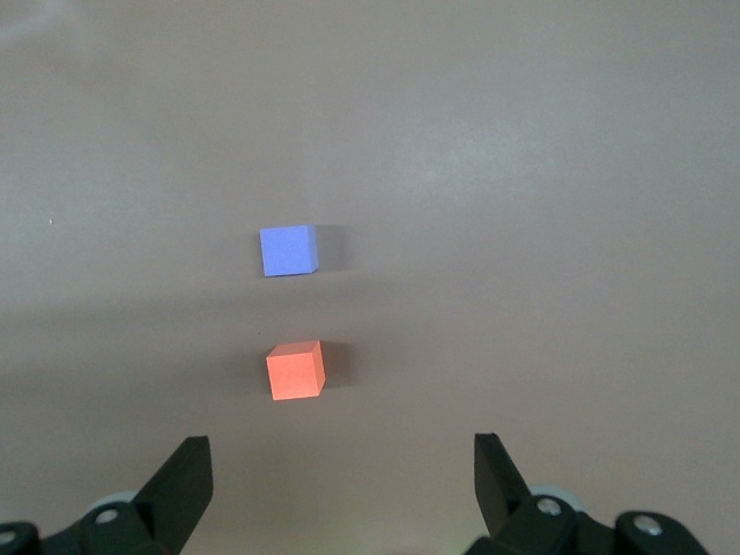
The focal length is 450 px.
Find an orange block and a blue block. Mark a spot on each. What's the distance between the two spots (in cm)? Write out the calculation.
Orange block: pixel (294, 363), depth ≈ 58.7 cm
Blue block: pixel (289, 248), depth ≈ 55.6 cm
Offset across the image ≈ 14.9 cm
Depth offset = 58.7 - 55.6 = 3.1 cm
Total distance = √(offset across the image² + depth offset²) = √(14.9² + 3.1²) = 15.2 cm
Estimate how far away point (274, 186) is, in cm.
60.5
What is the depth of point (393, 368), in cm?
63.9
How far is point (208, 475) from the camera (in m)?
0.162
